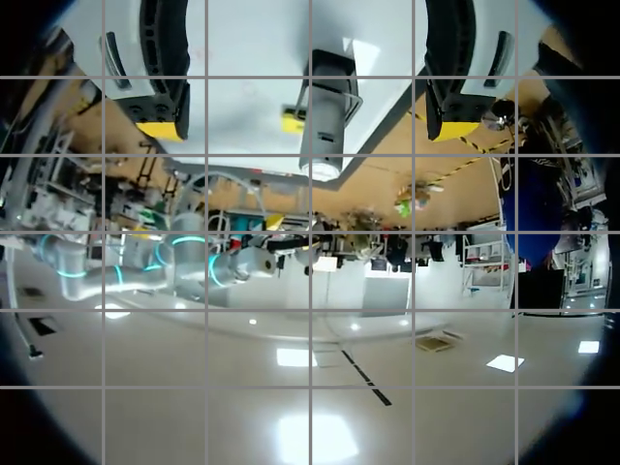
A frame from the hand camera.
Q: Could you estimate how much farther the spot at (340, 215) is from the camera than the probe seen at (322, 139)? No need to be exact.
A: 4.1 meters
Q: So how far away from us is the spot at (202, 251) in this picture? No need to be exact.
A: 0.5 meters
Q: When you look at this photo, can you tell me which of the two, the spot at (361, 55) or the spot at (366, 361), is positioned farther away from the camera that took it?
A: the spot at (366, 361)
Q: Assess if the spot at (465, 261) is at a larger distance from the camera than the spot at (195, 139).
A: yes
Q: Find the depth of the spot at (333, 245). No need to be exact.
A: 4.9 meters
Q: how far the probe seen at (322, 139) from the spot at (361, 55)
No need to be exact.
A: 0.2 meters
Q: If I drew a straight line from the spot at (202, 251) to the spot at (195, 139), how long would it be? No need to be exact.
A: 0.3 meters
